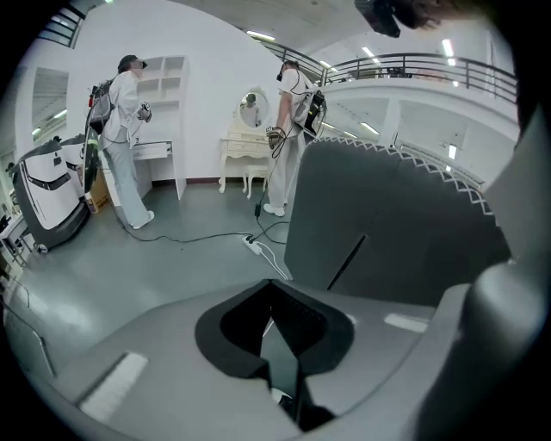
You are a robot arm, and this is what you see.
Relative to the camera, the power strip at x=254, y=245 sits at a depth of 1042 mm.
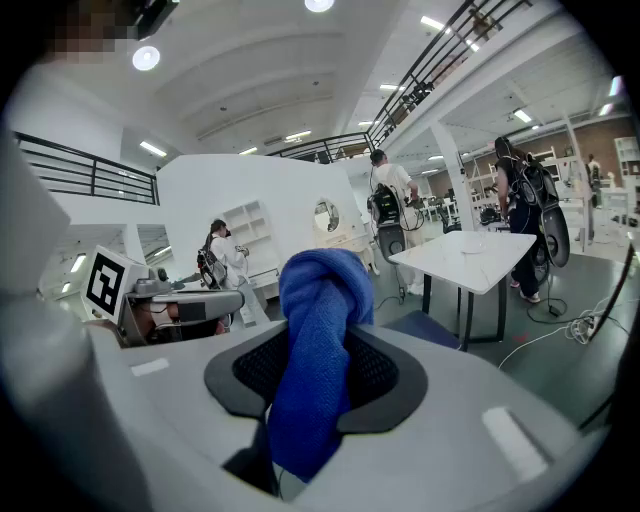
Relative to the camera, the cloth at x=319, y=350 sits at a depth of 73 mm.
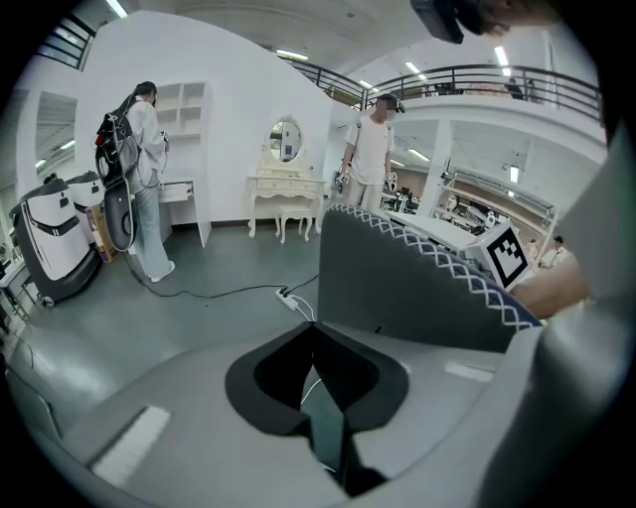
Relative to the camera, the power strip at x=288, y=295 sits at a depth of 1097 mm.
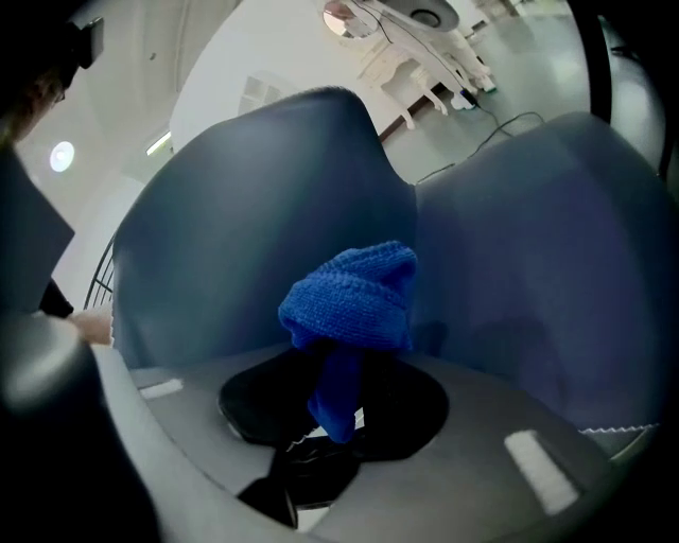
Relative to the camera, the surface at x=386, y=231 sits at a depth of 229 mm.
